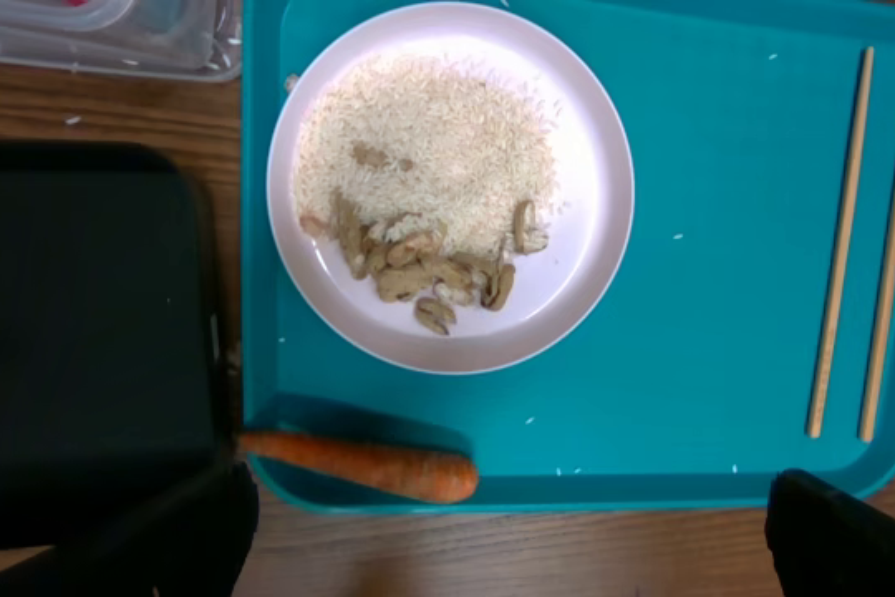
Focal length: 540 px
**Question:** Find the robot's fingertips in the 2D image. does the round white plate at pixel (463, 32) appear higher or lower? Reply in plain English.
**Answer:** In the 2D image, the round white plate at pixel (463, 32) appears higher than the robot's fingertips.

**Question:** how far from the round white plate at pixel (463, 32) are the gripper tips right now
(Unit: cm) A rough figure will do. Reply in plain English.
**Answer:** Measured at the fingertips, my distance to the round white plate at pixel (463, 32) is 24 cm.

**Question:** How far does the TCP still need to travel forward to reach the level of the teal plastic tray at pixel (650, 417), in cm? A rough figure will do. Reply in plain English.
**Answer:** Measured along the approach axis, the fingertips are short of the teal plastic tray at pixel (650, 417) by 20 cm.

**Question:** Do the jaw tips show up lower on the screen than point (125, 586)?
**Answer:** No.

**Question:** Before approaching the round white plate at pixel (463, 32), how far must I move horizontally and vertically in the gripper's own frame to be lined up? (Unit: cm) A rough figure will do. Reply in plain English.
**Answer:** The sideways and vertical offset from the gripper's axis to the round white plate at pixel (463, 32) is 3 cm left and 7 cm up.

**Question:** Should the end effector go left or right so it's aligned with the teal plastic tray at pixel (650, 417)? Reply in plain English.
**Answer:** Relative to my fingers, the teal plastic tray at pixel (650, 417) is on my right.

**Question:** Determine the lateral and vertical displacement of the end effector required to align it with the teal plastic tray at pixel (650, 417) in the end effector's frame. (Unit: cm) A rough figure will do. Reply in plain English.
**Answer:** In the tool frame, pointing the fingers straight at the teal plastic tray at pixel (650, 417) calls for a shift of 8 cm right and 14 cm down.

